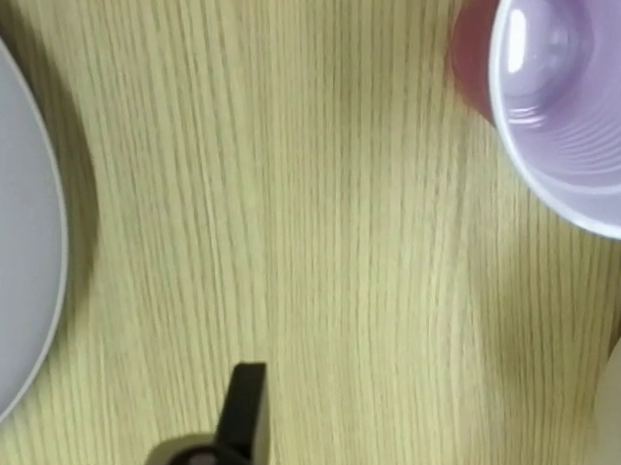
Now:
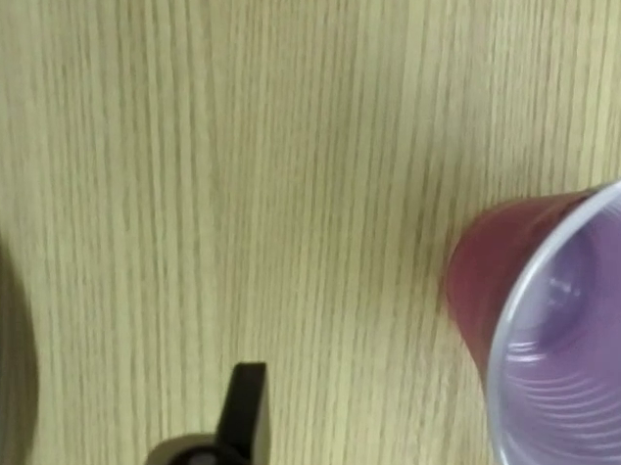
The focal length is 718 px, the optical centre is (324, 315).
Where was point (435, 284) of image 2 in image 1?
[441, 57]
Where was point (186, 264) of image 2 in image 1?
[214, 58]
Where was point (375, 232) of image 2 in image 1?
[383, 13]
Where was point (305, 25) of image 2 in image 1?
out of view
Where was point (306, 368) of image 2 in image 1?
[329, 150]
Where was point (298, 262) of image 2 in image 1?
[314, 49]
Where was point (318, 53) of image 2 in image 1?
out of view
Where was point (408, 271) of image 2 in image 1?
[416, 49]
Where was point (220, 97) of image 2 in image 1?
out of view
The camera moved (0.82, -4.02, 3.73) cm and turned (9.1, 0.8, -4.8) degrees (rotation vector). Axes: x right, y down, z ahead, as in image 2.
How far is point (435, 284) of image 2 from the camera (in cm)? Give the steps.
Same point in image 1: (441, 57)
Lens distortion: small
Corrected for the turn = (441, 57) rotated by (-9.1, -0.8, 4.8) degrees = (442, 190)
Shift in y = 190 - 284 = -94 px
Pixels from centre = 190 - 315 = -125 px
Depth = (focal length * move down - pixels from centre * move ahead) / shift = (718 * (-4.02) - (-125) * 3.73) / (-94) = (-2886.36 - (-466.25)) / (-94) = -2420.11 / (-94) = 25.7 cm
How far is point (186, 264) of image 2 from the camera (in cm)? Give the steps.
Same point in image 1: (214, 58)
Lens distortion: small
Corrected for the turn = (214, 58) rotated by (-9.1, -0.8, 4.8) degrees = (225, 172)
Shift in y = 172 - 264 = -92 px
Pixels from centre = 172 - 315 = -143 px
Depth = (focal length * move down - pixels from centre * move ahead) / shift = (718 * (-4.02) - (-143) * 3.73) / (-92) = (-2886.36 - (-533.39)) / (-92) = -2352.97 / (-92) = 25.6 cm
